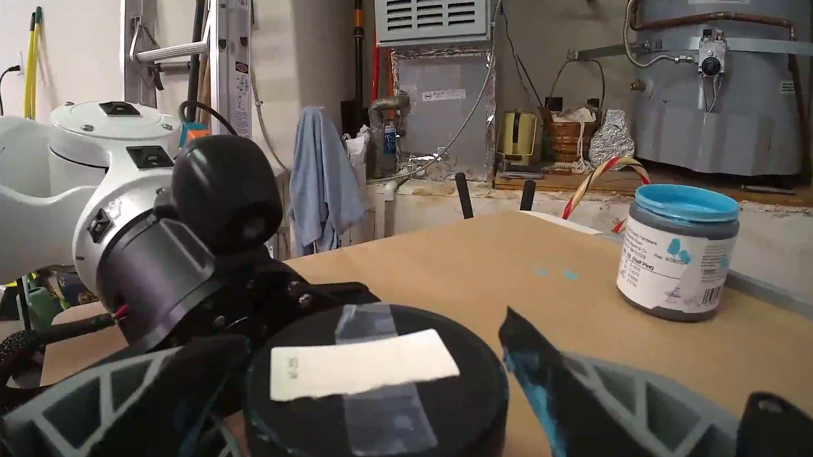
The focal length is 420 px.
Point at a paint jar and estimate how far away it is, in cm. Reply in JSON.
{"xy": [681, 229], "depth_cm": 24.5}
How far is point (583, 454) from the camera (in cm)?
7.6
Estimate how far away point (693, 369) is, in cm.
21.6
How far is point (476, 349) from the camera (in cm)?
10.0
